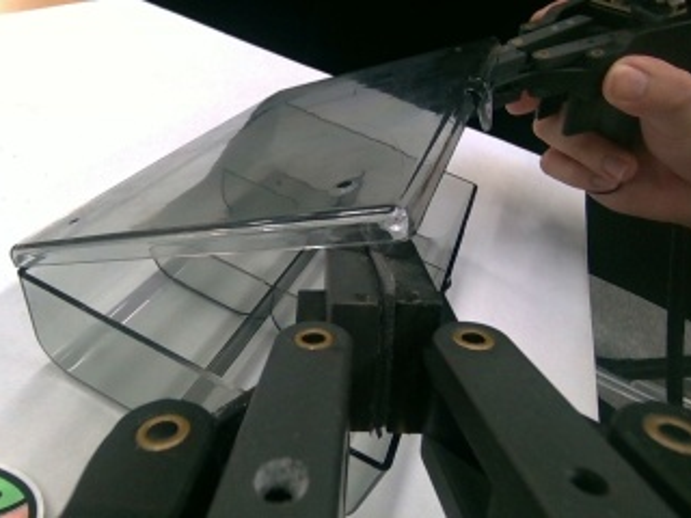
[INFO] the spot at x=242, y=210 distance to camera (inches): 4.8
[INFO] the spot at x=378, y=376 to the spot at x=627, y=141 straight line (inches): 9.9
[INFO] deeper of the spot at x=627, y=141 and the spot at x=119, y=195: spot at x=627, y=141
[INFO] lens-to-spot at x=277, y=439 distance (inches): 2.1
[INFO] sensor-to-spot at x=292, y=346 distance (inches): 2.7
